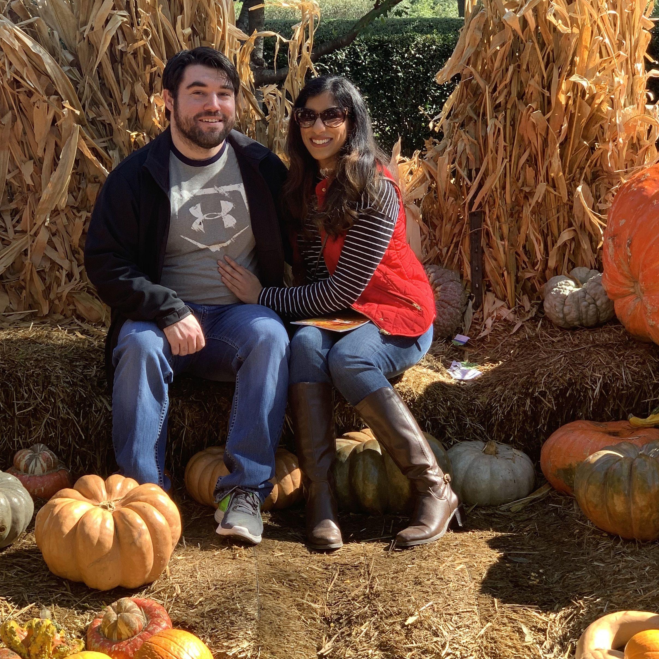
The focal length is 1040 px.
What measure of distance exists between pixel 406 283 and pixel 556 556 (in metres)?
1.12

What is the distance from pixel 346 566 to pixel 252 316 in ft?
3.15

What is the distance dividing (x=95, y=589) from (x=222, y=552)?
0.44 meters

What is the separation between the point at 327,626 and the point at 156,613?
1.64 feet

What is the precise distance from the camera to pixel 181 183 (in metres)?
3.98

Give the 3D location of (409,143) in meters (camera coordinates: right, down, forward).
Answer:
(0.91, -2.13, 11.83)

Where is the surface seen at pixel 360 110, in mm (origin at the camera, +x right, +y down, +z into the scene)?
(113, -805, 3804)

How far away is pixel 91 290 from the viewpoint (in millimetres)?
4869

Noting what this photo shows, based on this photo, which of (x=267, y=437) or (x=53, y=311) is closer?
(x=267, y=437)

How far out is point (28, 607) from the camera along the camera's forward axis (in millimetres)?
3172

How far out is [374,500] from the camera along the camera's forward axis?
3.93 meters

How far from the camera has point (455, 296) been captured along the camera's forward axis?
509 cm

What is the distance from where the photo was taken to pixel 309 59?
4.68 meters

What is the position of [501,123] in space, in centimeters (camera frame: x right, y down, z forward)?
(82, -98, 497)

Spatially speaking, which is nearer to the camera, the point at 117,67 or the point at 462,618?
the point at 462,618

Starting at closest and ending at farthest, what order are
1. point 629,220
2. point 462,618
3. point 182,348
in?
point 462,618, point 182,348, point 629,220

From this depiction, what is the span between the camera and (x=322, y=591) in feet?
10.6

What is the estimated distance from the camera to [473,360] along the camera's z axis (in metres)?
4.77

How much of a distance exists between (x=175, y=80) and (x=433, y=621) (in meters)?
2.18

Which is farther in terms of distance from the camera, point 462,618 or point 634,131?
point 634,131

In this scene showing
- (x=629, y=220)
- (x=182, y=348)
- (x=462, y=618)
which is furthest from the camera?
(x=629, y=220)

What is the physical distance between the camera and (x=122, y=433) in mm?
3553

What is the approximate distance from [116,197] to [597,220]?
7.72ft
